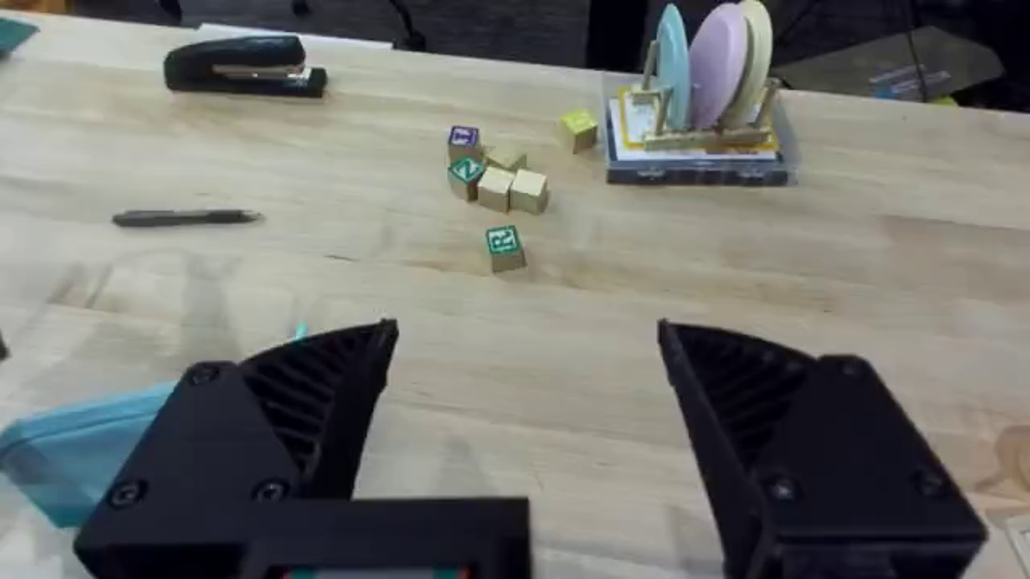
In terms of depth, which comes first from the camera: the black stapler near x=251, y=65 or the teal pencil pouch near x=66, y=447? The teal pencil pouch
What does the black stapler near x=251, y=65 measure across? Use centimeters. 6.3cm
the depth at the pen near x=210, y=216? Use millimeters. 591mm
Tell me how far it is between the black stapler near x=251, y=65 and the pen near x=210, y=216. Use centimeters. 19.9cm
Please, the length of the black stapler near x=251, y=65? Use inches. 6.8in
